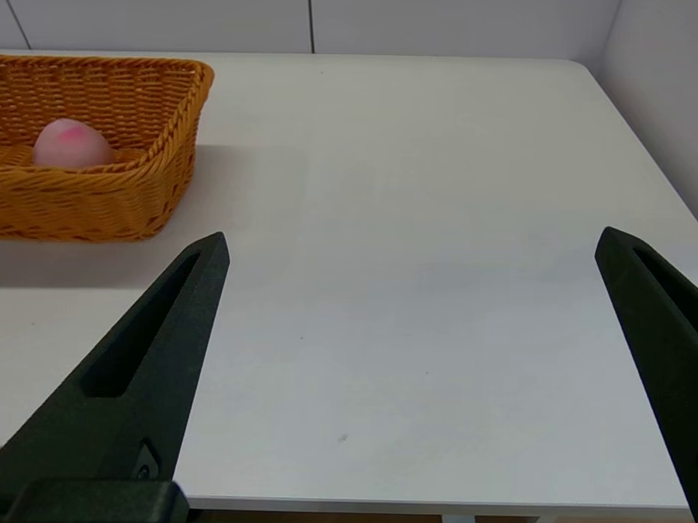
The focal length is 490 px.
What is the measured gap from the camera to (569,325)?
0.31m

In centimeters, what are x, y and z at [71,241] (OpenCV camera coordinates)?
(-21.1, -1.5, 37.4)

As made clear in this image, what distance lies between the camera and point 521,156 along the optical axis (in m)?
0.46

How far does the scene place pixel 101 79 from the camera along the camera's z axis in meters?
0.44

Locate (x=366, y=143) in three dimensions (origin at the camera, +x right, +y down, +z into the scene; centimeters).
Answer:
(1.8, -11.8, 48.4)

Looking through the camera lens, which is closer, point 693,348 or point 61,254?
point 693,348

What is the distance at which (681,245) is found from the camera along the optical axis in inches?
14.23

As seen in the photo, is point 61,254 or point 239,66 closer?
point 61,254

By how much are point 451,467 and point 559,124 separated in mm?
409

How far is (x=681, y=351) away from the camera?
0.285 feet

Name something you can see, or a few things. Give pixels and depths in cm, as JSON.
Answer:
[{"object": "basket", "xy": [36, 202], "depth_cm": 33.1}]

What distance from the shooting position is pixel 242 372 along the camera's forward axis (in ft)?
0.94

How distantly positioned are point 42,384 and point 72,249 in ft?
0.41

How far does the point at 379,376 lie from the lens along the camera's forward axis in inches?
11.05

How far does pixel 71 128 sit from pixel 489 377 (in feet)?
1.24

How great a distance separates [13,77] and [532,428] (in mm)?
514

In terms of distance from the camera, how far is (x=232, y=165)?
0.46 m

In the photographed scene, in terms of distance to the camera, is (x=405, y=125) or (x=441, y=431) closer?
(x=441, y=431)
